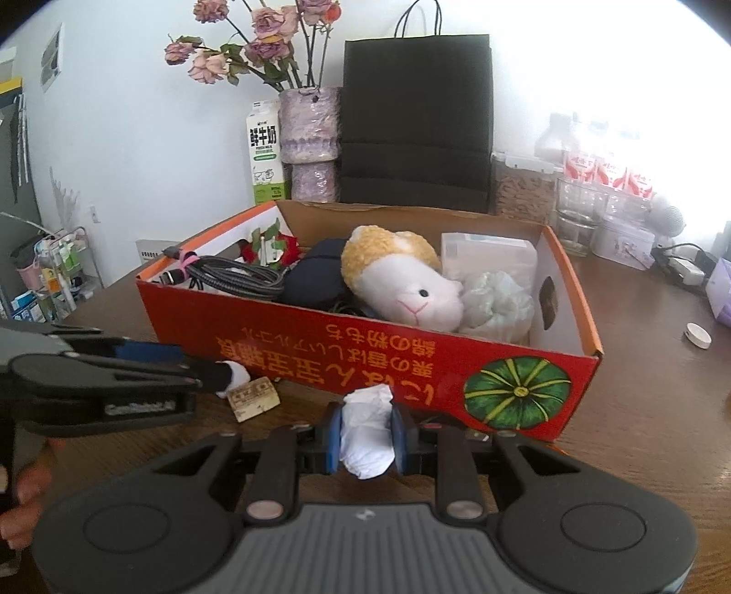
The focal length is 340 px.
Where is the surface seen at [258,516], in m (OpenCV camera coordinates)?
(-0.020, 0.034, 0.053)

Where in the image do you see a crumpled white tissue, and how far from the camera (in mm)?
[368,430], 129 mm

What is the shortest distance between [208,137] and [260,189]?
31.5 cm

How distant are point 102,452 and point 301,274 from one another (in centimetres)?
23.2

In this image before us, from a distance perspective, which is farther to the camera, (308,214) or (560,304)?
(308,214)

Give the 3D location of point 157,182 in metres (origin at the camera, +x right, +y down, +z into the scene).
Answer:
(-0.704, -0.495, 0.903)

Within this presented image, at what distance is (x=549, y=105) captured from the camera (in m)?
0.446

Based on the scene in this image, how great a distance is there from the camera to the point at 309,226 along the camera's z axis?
16.25 inches

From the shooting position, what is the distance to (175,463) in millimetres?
69

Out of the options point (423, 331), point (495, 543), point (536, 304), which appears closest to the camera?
point (495, 543)

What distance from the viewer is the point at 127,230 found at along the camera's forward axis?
109.8 cm

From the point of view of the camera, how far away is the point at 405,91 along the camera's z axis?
0.450 metres

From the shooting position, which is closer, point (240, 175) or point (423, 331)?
point (423, 331)

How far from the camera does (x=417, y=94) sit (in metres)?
0.445

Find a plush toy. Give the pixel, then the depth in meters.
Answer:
[402,278], 0.244 meters

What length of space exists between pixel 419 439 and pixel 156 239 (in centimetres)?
129.1

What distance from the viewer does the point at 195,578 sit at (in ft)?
0.116

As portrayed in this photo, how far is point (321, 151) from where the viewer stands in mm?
559

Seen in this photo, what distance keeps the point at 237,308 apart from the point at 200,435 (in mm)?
89

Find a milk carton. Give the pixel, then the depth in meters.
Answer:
(265, 151), 0.611 meters

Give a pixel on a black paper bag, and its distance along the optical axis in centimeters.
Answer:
(415,128), 47.7 centimeters

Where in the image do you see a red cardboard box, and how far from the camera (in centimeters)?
(319,338), 19.2 centimeters

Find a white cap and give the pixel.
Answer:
(696, 336)
